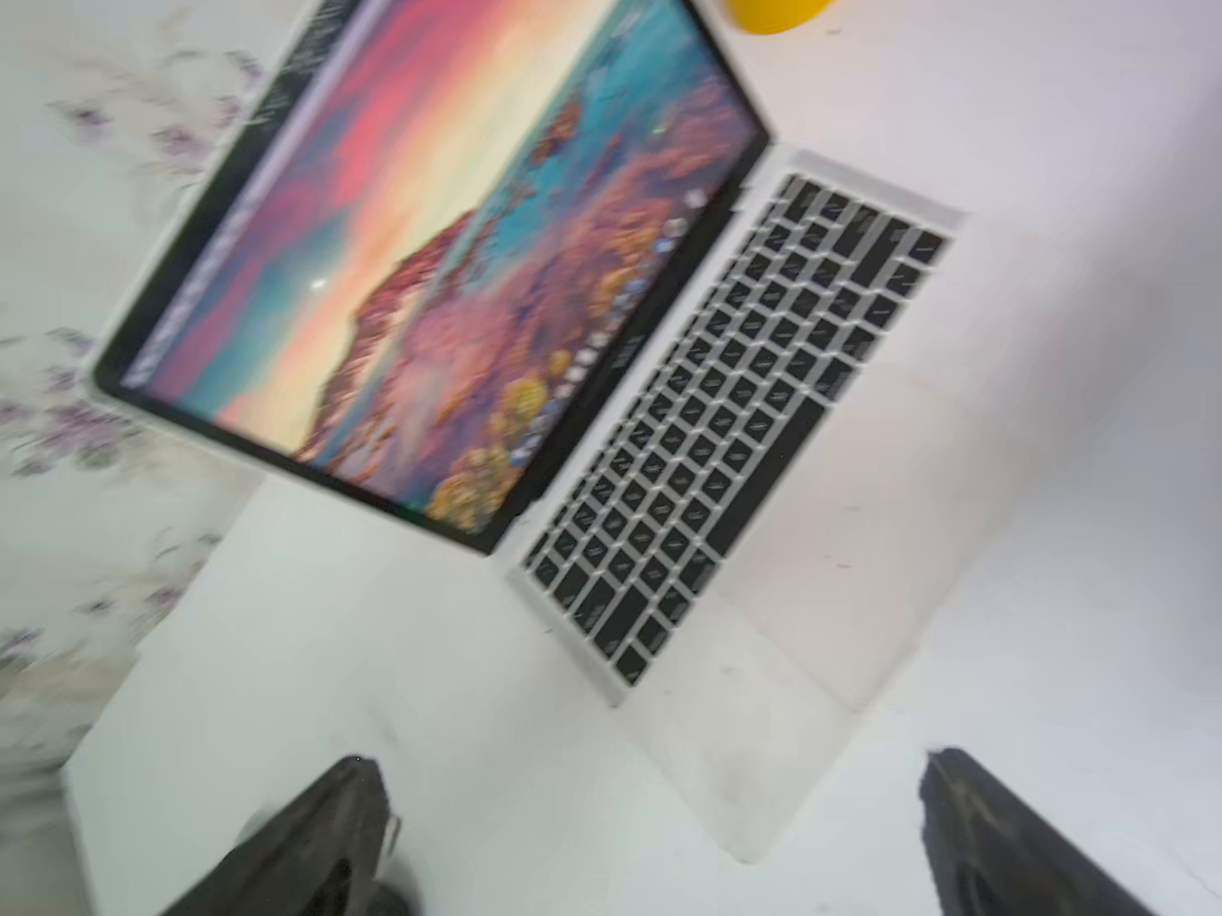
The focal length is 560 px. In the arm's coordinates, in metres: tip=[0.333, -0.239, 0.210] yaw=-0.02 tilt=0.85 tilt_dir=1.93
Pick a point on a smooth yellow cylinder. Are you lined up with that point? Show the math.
Smooth yellow cylinder: at (773, 7)
Spot straight below the gripper: (819, 692)
Error right in the image ≈ 0.009 m (measured in the arm's xy plane; from this camera angle, the point appears left of the landing spot)
Error up in the image ≈ 0.378 m
Image right, in the arm's axes = (cos(yaw), sin(yaw)) = (cos(-0.02), sin(-0.02)) = (1.000, -0.020)
Image up, in the arm's axes = (-sin(yaw), cos(yaw)) = (0.020, 1.000)
Move = error right · image right + error up · image up = 0.009 · (1.000, -0.020) + 0.378 · (0.020, 1.000) = (0.017, 0.378) m
New position = tip + move = (0.333, -0.239) + (0.017, 0.378) = (0.350, 0.139) m
Length of the move = √(0.017² + 0.378²) = 0.378 m
Lined up (within 0.02 m)? 0.378 ≥ 0.02, so no
